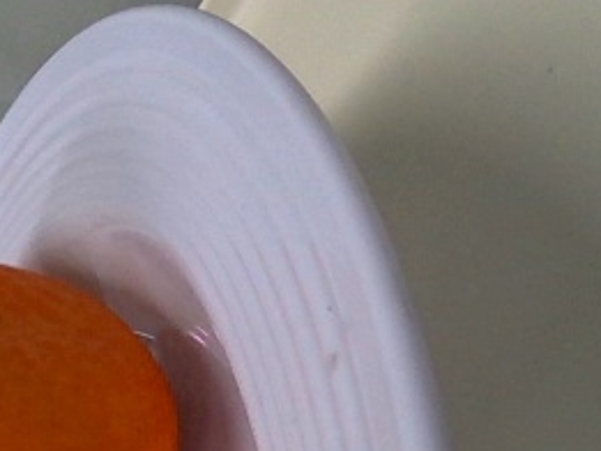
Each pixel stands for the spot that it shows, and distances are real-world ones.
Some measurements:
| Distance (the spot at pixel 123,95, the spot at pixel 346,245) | 6cm |
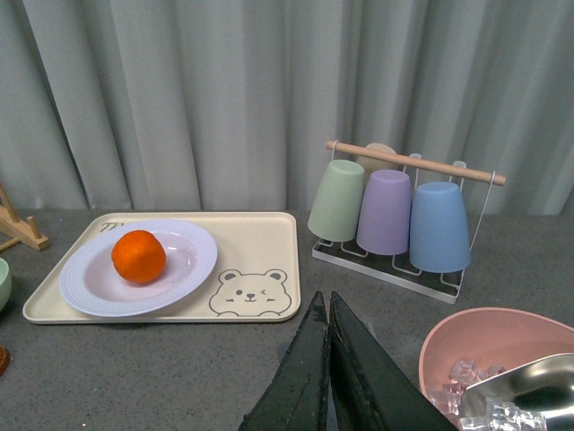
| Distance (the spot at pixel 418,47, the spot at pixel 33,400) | 74cm |
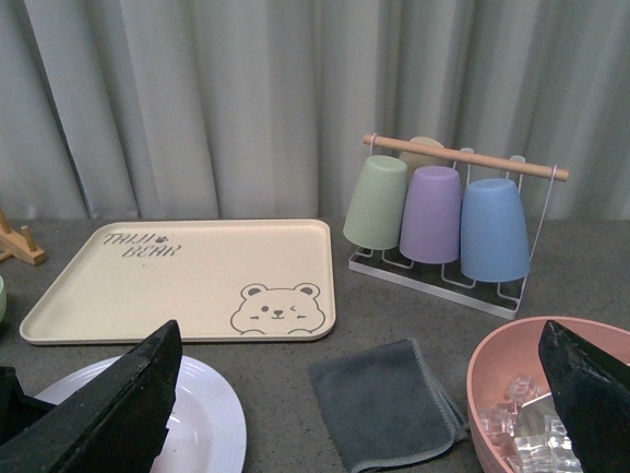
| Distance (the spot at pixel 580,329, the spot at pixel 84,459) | 42cm |
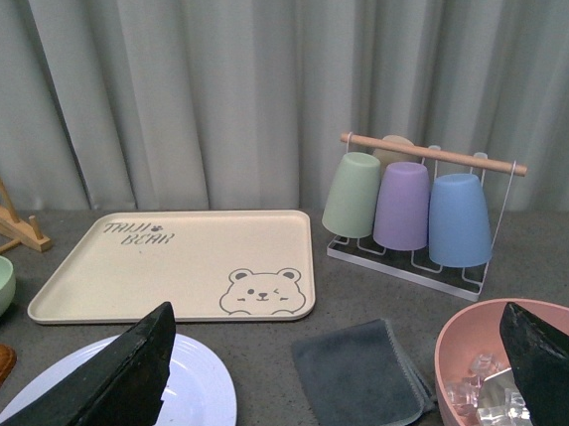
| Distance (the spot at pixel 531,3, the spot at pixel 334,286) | 55cm |
